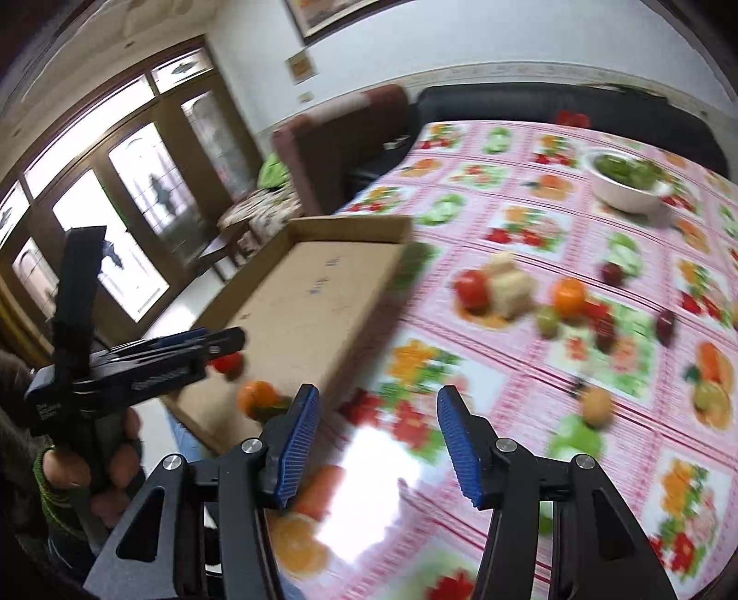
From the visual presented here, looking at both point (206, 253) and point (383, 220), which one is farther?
point (206, 253)

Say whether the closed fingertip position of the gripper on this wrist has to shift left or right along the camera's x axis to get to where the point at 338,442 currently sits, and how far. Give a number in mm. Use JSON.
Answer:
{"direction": "left", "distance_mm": 30}

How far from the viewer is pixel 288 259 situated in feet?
1.276

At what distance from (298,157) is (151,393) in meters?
1.355

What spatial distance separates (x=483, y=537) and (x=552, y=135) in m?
0.600

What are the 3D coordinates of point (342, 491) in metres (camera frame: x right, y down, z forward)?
(-0.024, 0.119, 0.169)

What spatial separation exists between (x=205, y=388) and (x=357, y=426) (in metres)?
0.181

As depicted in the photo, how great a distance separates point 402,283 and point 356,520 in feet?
0.742

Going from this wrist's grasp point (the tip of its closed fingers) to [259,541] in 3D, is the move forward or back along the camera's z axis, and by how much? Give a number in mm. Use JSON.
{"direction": "back", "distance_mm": 87}

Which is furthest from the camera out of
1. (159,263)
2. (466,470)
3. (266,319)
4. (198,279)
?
(198,279)

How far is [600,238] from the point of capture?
24.7 centimetres

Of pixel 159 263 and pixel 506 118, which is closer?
pixel 506 118

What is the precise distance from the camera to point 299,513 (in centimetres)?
16.1

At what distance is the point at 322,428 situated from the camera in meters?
0.209

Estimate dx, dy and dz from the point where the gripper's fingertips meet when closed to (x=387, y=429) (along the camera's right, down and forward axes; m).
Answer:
(0.007, 0.044, 0.066)

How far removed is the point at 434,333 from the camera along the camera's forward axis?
0.242 meters

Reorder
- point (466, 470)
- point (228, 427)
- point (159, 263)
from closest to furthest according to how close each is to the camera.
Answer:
point (466, 470) < point (228, 427) < point (159, 263)

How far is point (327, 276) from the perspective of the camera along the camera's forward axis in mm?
331

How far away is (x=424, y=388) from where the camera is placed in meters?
0.210

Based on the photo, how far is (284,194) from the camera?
200.1cm

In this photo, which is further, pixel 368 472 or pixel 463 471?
pixel 368 472

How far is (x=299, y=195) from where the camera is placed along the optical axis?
139.5 centimetres

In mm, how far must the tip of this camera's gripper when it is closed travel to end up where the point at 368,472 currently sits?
83

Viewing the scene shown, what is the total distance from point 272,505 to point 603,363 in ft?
0.765

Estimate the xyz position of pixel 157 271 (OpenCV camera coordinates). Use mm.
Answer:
(-2277, -486, 2283)

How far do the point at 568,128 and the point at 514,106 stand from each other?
39.33 inches

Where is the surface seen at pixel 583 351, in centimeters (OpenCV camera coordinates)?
(16.6, 2.6, 18.3)
